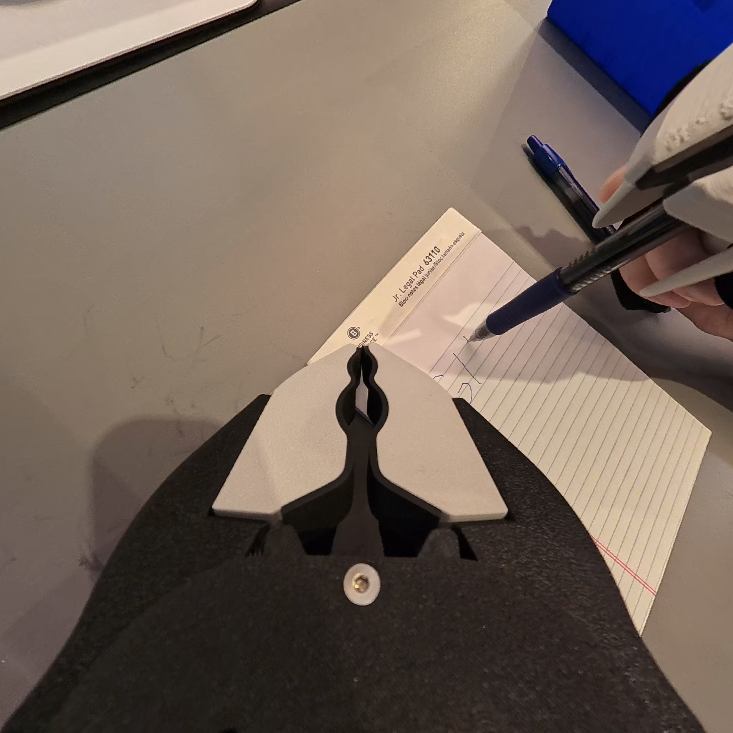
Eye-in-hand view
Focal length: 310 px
The estimated depth of pixel (x=136, y=608) from the camera is 5 centimetres.
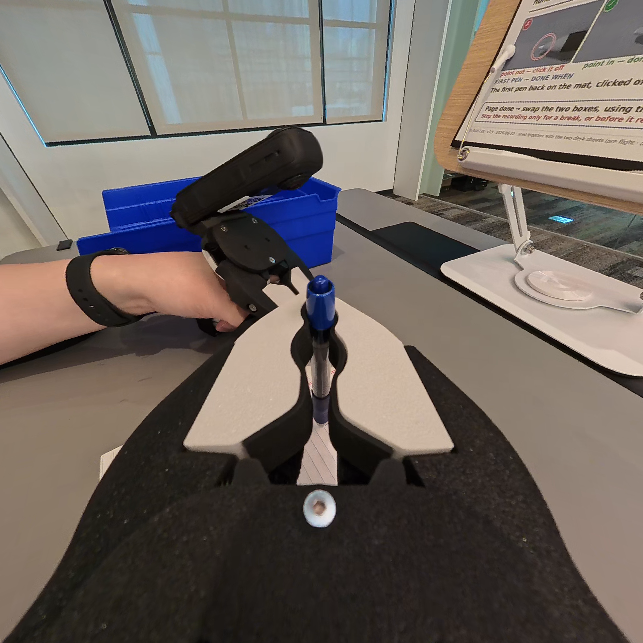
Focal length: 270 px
The estimated depth of pixel (x=601, y=292) from the camera is 31 centimetres.
